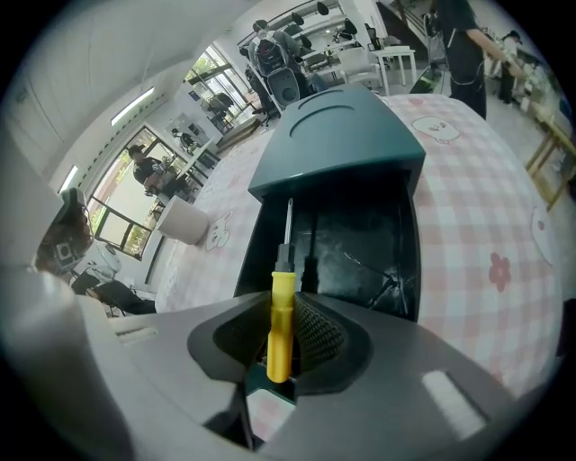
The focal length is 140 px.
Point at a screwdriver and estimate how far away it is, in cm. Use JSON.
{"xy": [281, 338], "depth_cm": 9.3}
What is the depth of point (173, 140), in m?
3.424
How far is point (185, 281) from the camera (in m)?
0.250
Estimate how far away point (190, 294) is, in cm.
22.1
